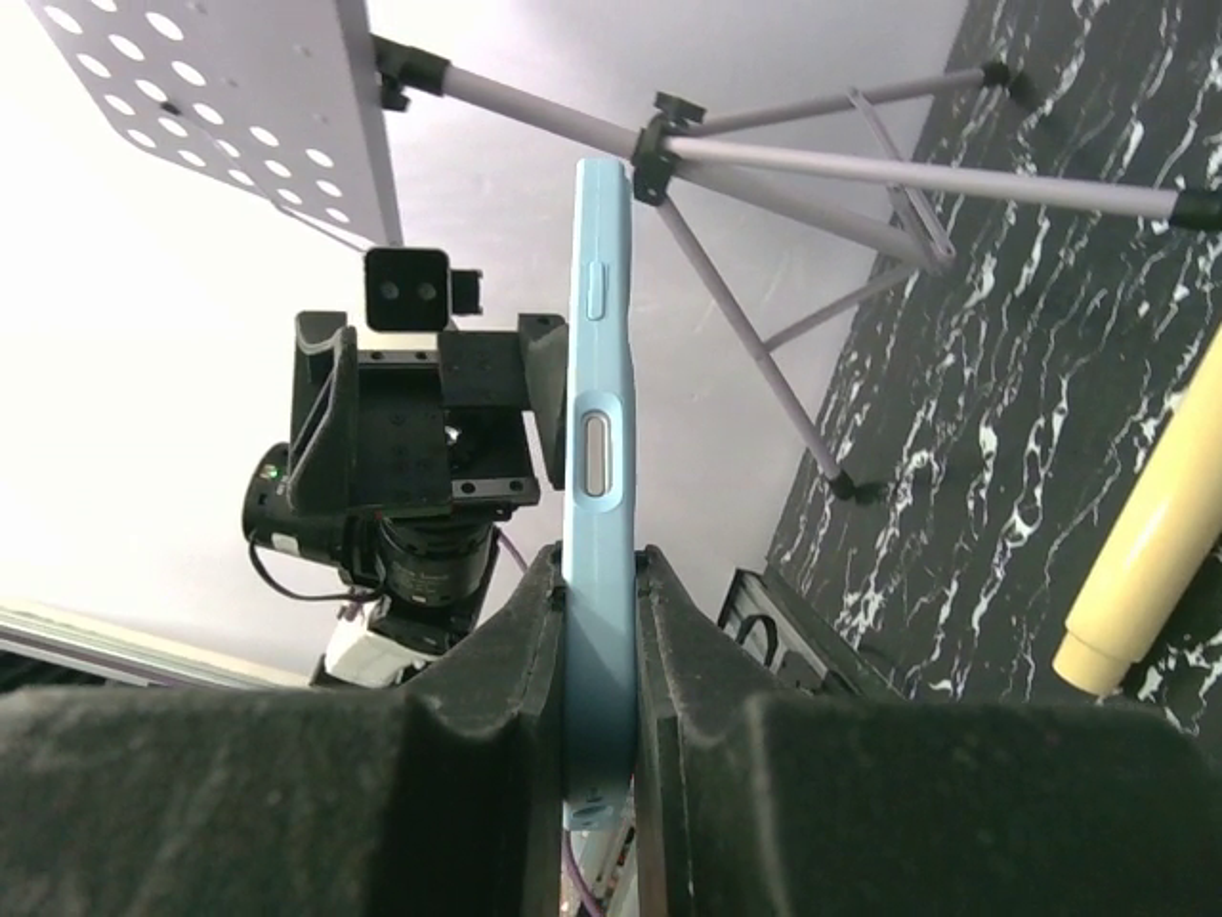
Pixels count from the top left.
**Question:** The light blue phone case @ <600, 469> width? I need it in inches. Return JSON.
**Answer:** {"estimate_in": 0.5}

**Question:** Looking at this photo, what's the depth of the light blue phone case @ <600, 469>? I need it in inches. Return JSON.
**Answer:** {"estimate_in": 5.2}

